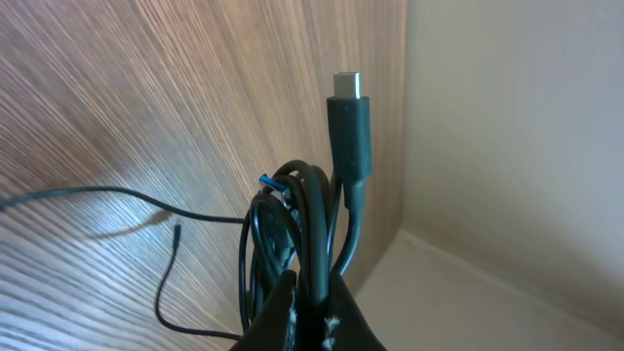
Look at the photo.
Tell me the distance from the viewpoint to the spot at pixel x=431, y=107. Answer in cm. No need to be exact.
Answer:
60
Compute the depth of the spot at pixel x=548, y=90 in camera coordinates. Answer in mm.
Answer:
456
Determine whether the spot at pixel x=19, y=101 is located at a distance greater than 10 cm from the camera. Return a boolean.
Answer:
True
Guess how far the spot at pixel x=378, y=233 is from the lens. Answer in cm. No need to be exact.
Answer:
81
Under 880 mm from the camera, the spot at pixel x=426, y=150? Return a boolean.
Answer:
True
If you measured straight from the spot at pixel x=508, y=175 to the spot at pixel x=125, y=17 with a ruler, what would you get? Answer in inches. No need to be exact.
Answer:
25
